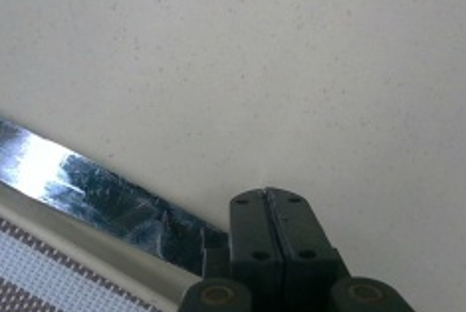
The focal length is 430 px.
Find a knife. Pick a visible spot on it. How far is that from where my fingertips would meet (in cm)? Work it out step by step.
Where the fingertips would meet: pixel (266, 223), depth ≈ 11.4 cm
Knife: pixel (56, 181), depth ≈ 12.4 cm
Forward = object depth − fingertip depth = 12.4 − 11.4 = 1.0 cm
Right of the fingertips ≈ -6.0 cm
Down from the fingertips ≈ -1.1 cm
Straight-line distance = √(forward² + right² + down²) = √(1.0² + (-6.0)² + (-1.1)²) = 6.2 cm
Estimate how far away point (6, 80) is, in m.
0.120
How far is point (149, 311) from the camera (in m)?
0.129
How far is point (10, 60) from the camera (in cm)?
12.0
